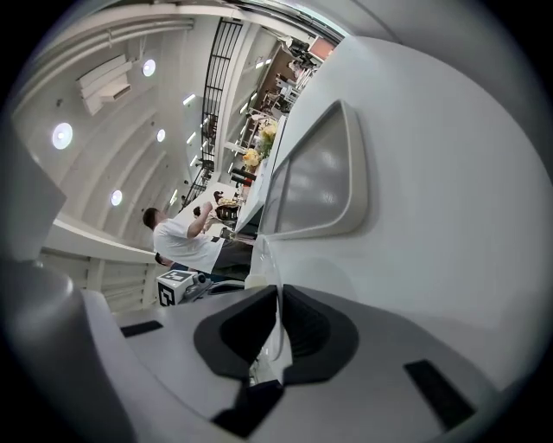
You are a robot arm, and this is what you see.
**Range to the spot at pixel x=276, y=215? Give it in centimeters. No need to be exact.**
32 cm.

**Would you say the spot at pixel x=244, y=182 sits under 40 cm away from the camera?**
No.

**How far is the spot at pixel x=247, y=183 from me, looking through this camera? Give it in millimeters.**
1048 mm.

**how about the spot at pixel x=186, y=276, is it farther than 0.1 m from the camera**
Yes.

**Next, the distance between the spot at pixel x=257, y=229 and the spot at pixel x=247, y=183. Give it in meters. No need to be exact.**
0.39 m.

